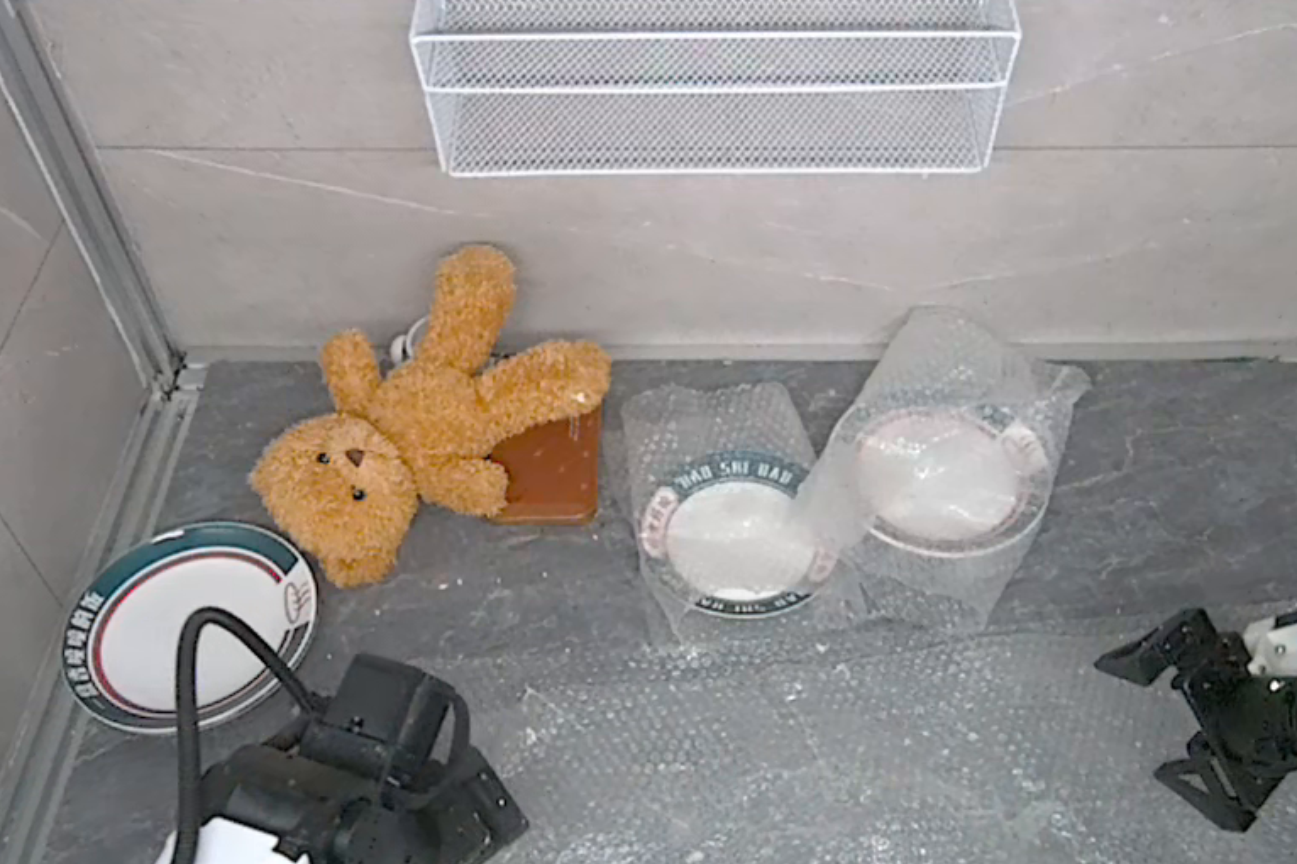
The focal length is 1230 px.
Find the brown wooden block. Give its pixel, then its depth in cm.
(554, 465), 110.7 cm
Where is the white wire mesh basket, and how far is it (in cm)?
(794, 39), 87.3 cm
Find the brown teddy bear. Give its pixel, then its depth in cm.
(342, 481), 101.9 cm
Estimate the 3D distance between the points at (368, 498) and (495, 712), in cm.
20.8
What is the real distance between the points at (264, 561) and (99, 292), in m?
0.332
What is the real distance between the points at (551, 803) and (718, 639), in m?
0.193
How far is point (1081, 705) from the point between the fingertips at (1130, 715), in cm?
7.7
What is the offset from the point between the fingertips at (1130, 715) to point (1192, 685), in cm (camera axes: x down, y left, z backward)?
-4.1, -0.4, 10.4
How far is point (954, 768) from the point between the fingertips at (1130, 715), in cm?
13.7
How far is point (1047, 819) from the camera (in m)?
0.913
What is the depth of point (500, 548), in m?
1.085
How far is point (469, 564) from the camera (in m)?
1.078
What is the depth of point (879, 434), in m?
1.135
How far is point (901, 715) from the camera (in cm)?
97.4
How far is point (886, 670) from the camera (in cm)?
99.8
